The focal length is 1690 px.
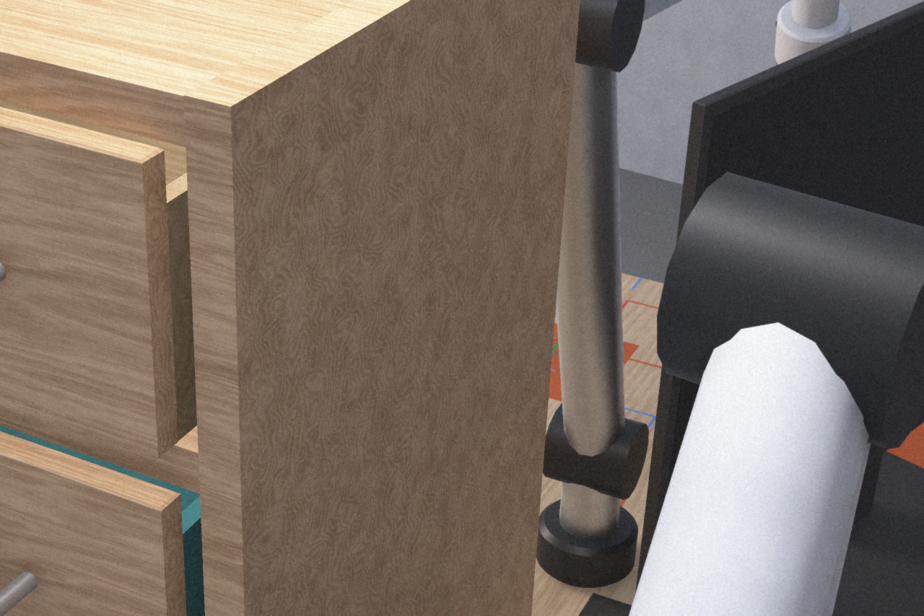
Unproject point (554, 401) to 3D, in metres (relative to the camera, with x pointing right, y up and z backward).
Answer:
(0.077, -0.079, -1.419)

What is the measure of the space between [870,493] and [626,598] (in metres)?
0.214

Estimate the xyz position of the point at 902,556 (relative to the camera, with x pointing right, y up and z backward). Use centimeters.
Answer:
(32.2, -18.2, -123.4)

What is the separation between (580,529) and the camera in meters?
1.193

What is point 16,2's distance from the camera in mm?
594

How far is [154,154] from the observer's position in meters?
0.535

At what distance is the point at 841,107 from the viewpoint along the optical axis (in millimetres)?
980

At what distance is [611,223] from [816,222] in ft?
1.781

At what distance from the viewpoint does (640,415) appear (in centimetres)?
140.6

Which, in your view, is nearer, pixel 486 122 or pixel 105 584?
pixel 105 584

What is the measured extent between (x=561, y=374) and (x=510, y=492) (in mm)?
272

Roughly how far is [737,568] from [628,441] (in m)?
0.719

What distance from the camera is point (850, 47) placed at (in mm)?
963

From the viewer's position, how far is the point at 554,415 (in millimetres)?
1174

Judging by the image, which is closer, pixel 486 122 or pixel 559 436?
pixel 486 122

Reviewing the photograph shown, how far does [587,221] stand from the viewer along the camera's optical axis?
100.5cm

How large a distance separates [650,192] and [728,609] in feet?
10.320

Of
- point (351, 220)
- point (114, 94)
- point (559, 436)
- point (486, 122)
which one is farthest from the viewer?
point (559, 436)

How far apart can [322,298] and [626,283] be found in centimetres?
102.2

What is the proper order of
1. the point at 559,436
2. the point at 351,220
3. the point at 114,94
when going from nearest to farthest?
the point at 114,94, the point at 351,220, the point at 559,436

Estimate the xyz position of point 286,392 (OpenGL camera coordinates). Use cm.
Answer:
(-6.3, -3.0, -60.1)

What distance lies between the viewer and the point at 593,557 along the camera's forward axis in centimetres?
118.5

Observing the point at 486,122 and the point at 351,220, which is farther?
the point at 486,122
